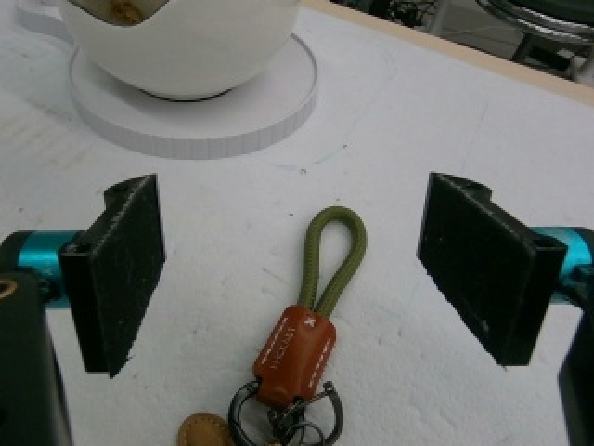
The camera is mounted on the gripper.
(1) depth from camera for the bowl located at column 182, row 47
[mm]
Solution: 188 millimeters.
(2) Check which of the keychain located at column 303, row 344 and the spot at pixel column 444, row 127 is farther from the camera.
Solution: The spot at pixel column 444, row 127.
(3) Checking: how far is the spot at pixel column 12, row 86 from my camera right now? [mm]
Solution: 249 millimeters.
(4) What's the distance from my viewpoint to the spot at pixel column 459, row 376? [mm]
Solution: 168 millimeters.
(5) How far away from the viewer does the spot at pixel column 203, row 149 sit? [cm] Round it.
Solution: 22 centimeters.
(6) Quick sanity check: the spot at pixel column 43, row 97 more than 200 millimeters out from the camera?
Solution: Yes.
